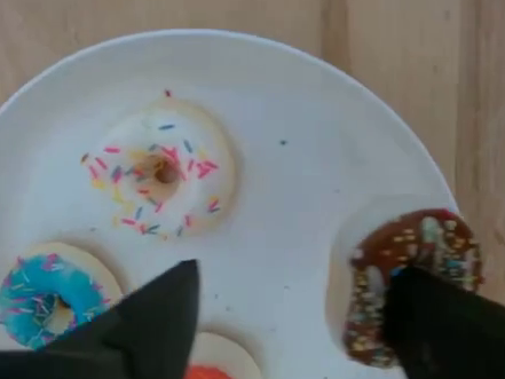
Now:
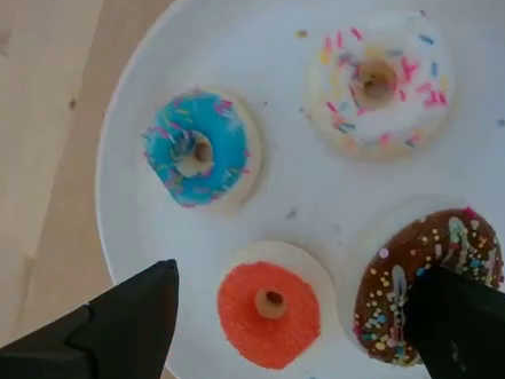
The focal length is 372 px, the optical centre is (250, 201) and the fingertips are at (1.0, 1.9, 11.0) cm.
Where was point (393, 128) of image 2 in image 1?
[190, 208]
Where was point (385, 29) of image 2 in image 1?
[132, 134]
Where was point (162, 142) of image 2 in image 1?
[20, 318]
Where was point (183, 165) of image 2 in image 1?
[54, 323]
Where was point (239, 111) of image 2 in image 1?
[68, 255]
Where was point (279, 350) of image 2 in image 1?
out of view
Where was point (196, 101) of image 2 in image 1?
[24, 271]
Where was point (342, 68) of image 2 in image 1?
[120, 181]
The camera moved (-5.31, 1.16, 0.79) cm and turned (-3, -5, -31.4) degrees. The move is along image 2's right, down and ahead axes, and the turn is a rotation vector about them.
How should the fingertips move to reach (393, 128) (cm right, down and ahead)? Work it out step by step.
Same point in image 1: (190, 208)
Lens distortion: small
Corrected for the turn = (190, 208) rotated by (3, 5, 31.4) degrees = (232, 166)
Shift in x = 232 - 393 = -161 px
Pixels from centre = 232 - 250 = -18 px
Depth = (focal length · move right - pixels from centre · move ahead) / shift = (372 · (-5.31) - (-18) · 0.79) / (-161) = (-1975.32 - (-14.22)) / (-161) = -1961.1 / (-161) = 12.2 cm
Right of the camera = (x - centre x) · depth / focal length = (393 - 250) · 12.2 / 372 = 4.7 cm
Down from the camera = (y - centre y) · depth / focal length = (128 - 201) · 12.2 / 372 = -2.4 cm
From the fingertips = (right, down, depth) - fingertips = (4.7, -2.4, 12.2) - (1.0, 1.9, 11.0) = (3.7, -4.3, 1.2) cm
Between the fingers? no
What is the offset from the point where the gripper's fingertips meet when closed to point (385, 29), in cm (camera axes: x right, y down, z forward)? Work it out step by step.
Same point in image 1: (132, 134)
Lens distortion: small
Corrected for the turn = (132, 134) rotated by (3, 5, 31.4) degrees = (221, 73)
Shift in x = 221 - 385 = -164 px
Pixels from centre = 221 - 250 = -29 px
Depth = (focal length · move right - pixels from centre · move ahead) / shift = (372 · (-5.31) - (-29) · 0.79) / (-164) = (-1975.32 - (-22.91)) / (-164) = -1952.41 / (-164) = 11.9 cm
Right of the camera = (x - centre x) · depth / focal length = (385 - 250) · 11.9 / 372 = 4.3 cm
Down from the camera = (y - centre y) · depth / focal length = (29 - 201) · 11.9 / 372 = -5.5 cm
From the fingertips = (right, down, depth) - fingertips = (4.3, -5.5, 11.9) - (1.0, 1.9, 11.0) = (3.3, -7.4, 0.9) cm
Between the fingers? no
